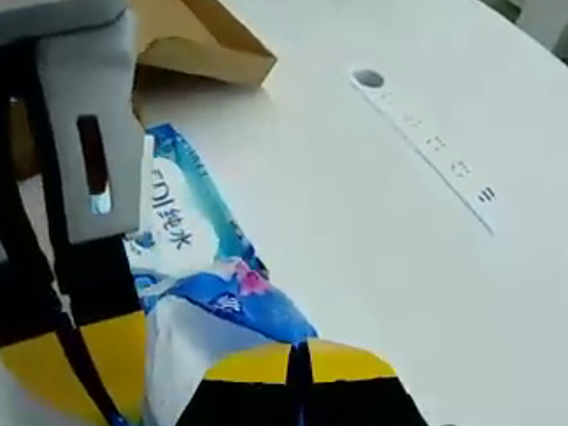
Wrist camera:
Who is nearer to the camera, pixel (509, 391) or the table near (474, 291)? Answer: pixel (509, 391)
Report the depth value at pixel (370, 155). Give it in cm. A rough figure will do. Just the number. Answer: 37
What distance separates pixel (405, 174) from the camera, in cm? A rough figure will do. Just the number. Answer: 36
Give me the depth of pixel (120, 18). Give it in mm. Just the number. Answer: 81
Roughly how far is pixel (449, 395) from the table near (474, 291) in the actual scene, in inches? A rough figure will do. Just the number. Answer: 4
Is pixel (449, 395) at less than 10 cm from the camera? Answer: Nope.
